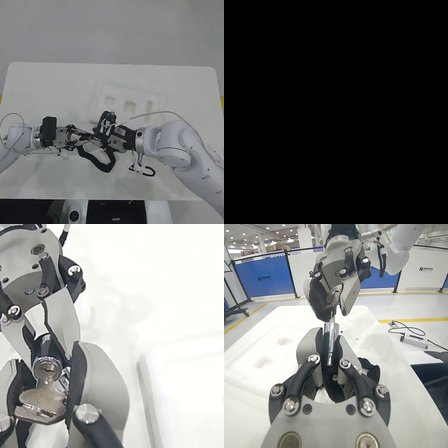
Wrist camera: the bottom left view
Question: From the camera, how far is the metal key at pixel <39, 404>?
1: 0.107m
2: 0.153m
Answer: 1: 0.107m

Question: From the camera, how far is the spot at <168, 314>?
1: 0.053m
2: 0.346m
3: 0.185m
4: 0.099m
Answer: 2: 0.346m

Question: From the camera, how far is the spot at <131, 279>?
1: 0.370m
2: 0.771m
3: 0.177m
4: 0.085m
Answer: 1: 0.370m

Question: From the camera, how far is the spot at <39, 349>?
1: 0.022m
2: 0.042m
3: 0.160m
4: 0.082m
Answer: 3: 0.160m

